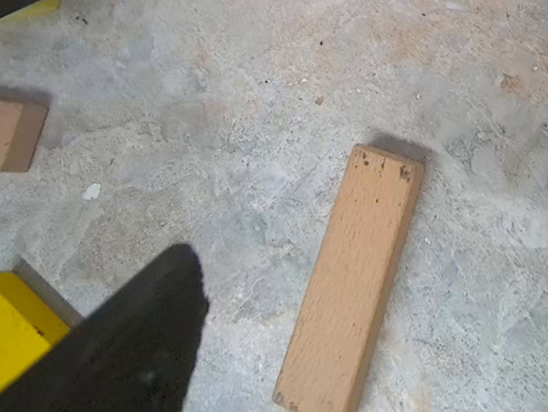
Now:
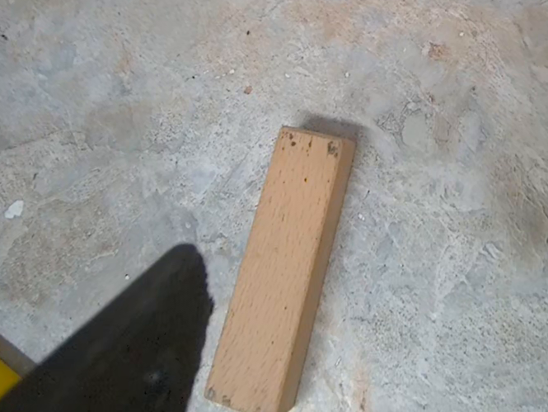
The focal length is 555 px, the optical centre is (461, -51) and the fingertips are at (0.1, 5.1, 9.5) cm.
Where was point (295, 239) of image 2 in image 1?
[365, 257]
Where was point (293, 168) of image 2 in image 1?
[366, 187]
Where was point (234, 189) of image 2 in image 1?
[303, 198]
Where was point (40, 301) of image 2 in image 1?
[115, 284]
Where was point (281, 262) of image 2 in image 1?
[351, 279]
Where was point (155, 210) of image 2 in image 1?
[226, 209]
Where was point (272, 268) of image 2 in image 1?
[342, 284]
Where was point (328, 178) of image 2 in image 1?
[399, 202]
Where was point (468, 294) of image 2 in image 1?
[531, 331]
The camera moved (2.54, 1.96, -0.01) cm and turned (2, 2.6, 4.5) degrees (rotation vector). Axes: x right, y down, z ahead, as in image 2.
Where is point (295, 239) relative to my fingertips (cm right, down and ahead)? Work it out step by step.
Match in image 1: (365, 257)
Lens distortion: small
Corrected for the turn = (365, 257) rotated by (-2, -2.6, -4.5) degrees = (363, 293)
Parallax in x = 363 - 295 = 68 px
Pixels from centre = 363 - 461 = -98 px
Depth = (focal length * move right - pixels from centre * move ahead) / parallax = (555 * 2.54 - (-98) * (-0.01)) / 68 = (1409.7 - 0.98) / 68 = 1408.72 / 68 = 20.7 cm
Right of the camera: about -6.2 cm
Down from the camera: about 10.0 cm
From the fingertips = (right, down, depth) - fingertips = (-6.2, 10.0, 20.7) - (0.1, 5.1, 9.5) = (-6.3, 4.9, 11.2) cm
Is that point where the fingertips would close? no
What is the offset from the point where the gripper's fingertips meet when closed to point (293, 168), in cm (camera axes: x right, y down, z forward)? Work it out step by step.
Match in image 1: (366, 187)
Lens distortion: small
Corrected for the turn = (366, 187) rotated by (-2, -2.6, -4.5) degrees = (358, 220)
Parallax in x = 358 - 293 = 65 px
Pixels from centre = 358 - 461 = -103 px
Depth = (focal length * move right - pixels from centre * move ahead) / parallax = (555 * 2.54 - (-103) * (-0.01)) / 65 = (1409.7 - 1.03) / 65 = 1408.67 / 65 = 21.7 cm
Right of the camera: about -6.5 cm
Down from the camera: about 7.9 cm
From the fingertips = (right, down, depth) - fingertips = (-6.5, 7.9, 21.7) - (0.1, 5.1, 9.5) = (-6.6, 2.8, 12.2) cm
Is that point where the fingertips would close? no
